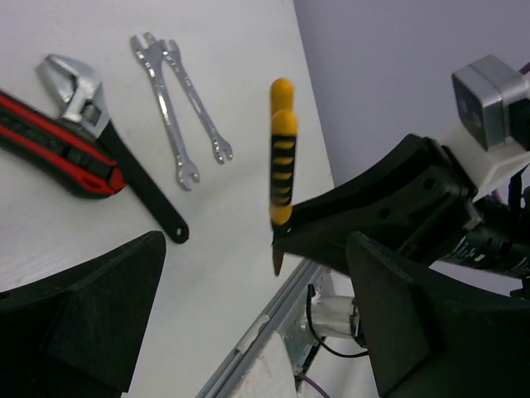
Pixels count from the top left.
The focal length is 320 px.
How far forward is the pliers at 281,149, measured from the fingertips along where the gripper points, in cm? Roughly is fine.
5 centimetres
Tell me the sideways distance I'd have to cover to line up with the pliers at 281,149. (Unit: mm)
14 millimetres to the right
